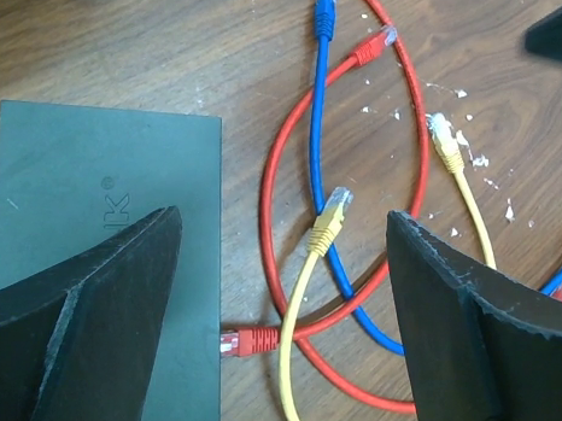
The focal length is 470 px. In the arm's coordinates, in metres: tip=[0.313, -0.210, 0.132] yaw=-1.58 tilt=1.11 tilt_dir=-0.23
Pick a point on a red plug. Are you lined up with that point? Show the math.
Red plug: pixel (243, 340)
Where the gripper would land if lowered straight down: (210, 230)
Error right in the image ≈ 0.021 m
Error up in the image ≈ -0.054 m
Image right, in the arm's axes = (cos(yaw), sin(yaw)) = (cos(-1.58), sin(-1.58)) = (-0.009, -1.000)
Image up, in the arm's axes = (-sin(yaw), cos(yaw)) = (1.000, -0.009)
Move = error right × image right + error up × image up = 0.021 × (-0.009, -1.000) + (-0.054) × (1.000, -0.009) = (-0.054, -0.021) m
Goal = tip + move = (0.313, -0.210) + (-0.054, -0.021) = (0.259, -0.231) m
Length of the move = √((-0.054)² + (-0.021)²) = 0.058 m
Lined up (within 0.02 m)? 0.058 ≥ 0.02, so no
